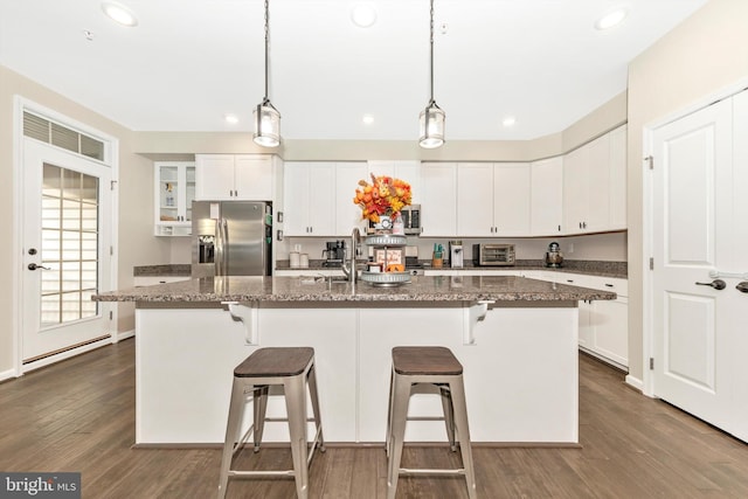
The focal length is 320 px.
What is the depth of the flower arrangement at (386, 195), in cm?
176.6
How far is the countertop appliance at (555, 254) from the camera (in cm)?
446.9
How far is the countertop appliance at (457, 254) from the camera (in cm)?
446.5
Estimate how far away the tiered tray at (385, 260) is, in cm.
178.2
